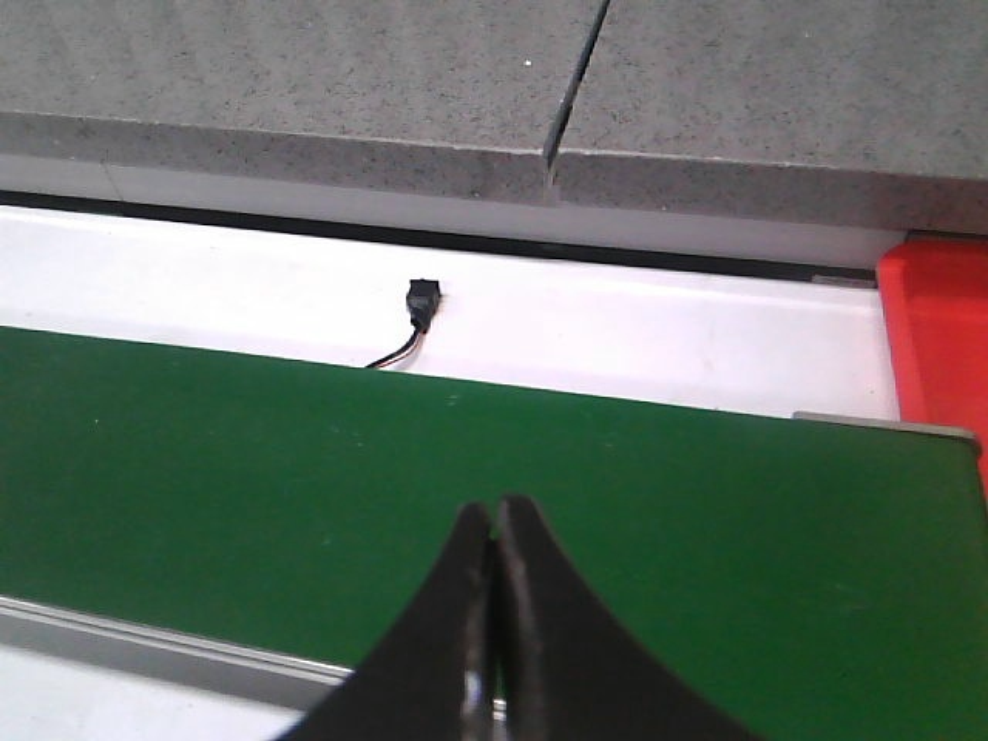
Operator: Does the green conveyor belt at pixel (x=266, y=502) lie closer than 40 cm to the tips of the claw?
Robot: Yes
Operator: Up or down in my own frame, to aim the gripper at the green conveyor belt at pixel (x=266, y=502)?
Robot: Down
